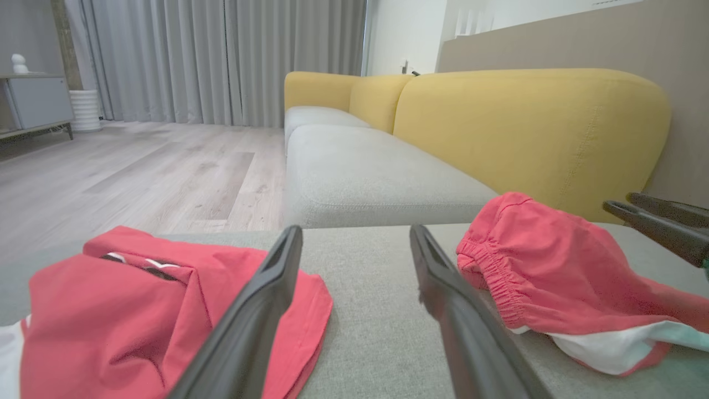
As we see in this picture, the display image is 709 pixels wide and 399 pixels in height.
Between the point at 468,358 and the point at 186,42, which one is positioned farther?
the point at 186,42

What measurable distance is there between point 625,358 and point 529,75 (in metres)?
0.811

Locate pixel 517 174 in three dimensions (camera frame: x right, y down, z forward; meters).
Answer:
(0.451, -0.104, 0.743)

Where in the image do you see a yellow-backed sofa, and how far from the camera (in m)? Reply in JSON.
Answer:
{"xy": [526, 127], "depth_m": 0.718}

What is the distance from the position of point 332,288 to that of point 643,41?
1065 millimetres

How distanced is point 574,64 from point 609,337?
1.069 m

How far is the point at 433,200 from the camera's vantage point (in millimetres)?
636

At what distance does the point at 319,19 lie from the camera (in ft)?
9.869

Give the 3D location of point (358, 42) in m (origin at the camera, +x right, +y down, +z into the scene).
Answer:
(0.039, -2.018, 3.193)

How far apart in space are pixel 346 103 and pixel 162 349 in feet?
8.844

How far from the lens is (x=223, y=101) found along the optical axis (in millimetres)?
3099

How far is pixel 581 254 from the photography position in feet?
0.771

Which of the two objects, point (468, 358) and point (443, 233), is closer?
point (468, 358)

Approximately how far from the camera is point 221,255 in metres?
0.236

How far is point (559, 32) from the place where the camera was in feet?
3.051

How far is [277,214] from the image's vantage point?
1.218 meters

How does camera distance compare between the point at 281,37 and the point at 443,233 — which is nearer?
the point at 443,233

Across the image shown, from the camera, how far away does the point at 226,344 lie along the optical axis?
0.181 ft
